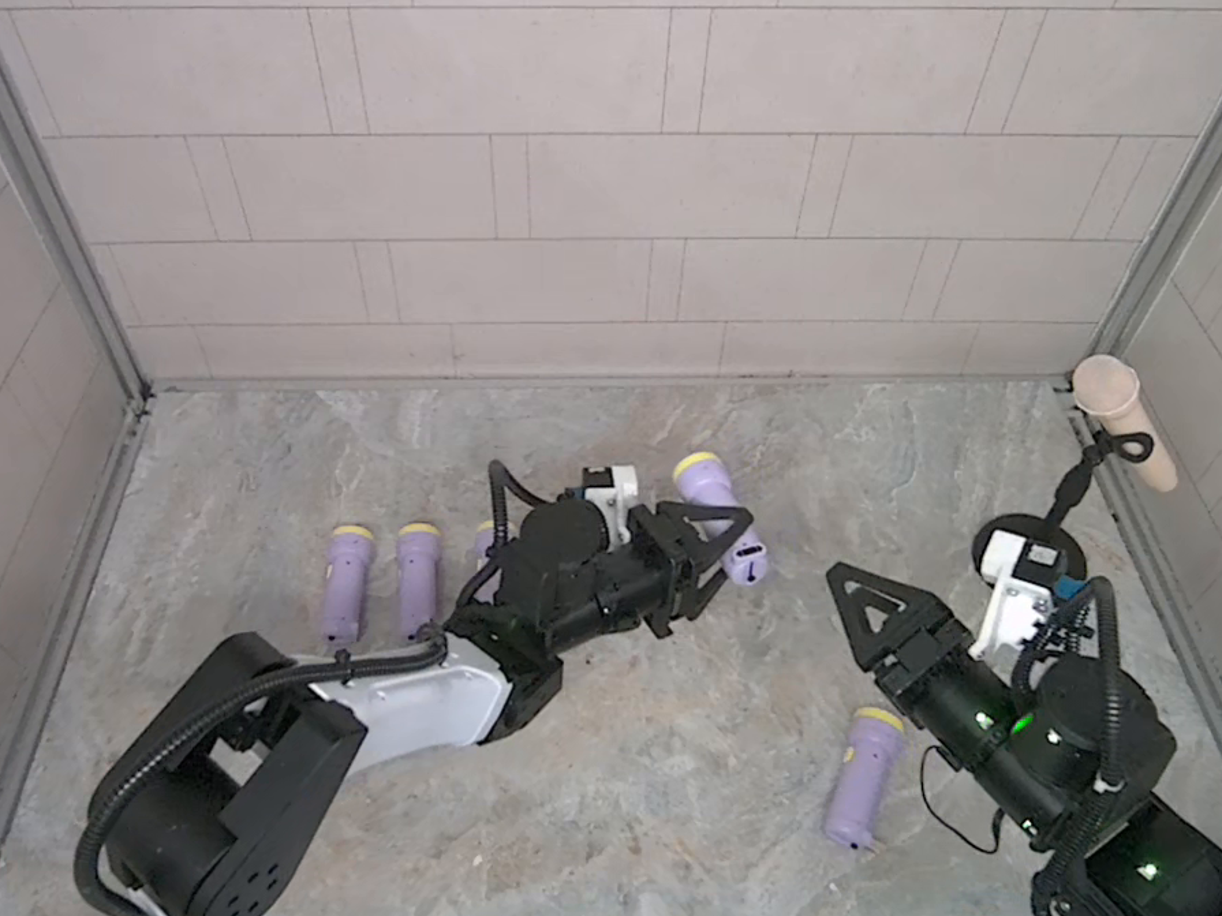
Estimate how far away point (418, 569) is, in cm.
100.6
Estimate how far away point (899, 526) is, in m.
1.082
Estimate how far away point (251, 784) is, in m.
0.481
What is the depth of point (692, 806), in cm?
88.4
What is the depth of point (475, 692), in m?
0.644
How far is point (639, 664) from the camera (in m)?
0.975
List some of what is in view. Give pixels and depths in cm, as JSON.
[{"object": "purple flashlight", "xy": [352, 544], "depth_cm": 100.4}, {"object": "beige microphone on stand", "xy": [1106, 385], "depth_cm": 82.3}]
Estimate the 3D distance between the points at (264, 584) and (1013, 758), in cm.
72.0
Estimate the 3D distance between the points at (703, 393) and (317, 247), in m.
0.474
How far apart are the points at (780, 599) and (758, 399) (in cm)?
28.1
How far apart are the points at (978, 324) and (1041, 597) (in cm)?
63.6
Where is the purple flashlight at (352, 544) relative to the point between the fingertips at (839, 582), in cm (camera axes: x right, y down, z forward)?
-40.7, -0.3, 29.4
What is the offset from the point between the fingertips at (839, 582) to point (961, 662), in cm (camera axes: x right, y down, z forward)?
5.7, 4.2, -7.7
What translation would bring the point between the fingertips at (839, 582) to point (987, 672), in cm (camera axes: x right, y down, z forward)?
7.4, 4.8, -7.5
